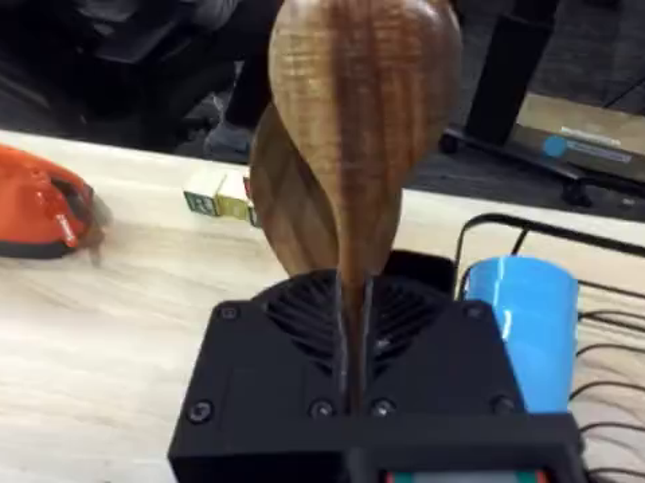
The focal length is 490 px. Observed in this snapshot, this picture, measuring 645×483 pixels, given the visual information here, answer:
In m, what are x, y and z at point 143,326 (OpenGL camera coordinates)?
(-0.138, -0.066, -0.389)

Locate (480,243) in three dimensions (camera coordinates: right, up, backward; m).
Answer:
(0.142, -0.002, -0.436)

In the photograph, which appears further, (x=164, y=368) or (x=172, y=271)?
(x=172, y=271)

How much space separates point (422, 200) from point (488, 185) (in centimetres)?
127.3

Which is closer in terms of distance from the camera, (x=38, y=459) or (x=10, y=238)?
(x=38, y=459)

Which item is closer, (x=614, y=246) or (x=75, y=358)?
(x=614, y=246)

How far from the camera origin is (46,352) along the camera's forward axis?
1.238 feet

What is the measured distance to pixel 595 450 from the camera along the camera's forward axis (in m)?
0.333

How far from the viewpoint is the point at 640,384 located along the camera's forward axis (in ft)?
1.182

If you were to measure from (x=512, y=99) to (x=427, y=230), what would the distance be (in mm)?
1199

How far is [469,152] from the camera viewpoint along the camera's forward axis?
1727mm

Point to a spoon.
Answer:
(368, 93)

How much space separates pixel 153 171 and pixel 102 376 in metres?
0.205

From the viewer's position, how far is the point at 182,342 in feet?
1.252

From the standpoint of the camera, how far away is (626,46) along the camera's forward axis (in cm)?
212.4

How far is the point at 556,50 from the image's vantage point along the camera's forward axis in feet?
6.886

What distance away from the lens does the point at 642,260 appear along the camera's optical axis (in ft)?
1.389

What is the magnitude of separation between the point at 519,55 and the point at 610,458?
1263 millimetres
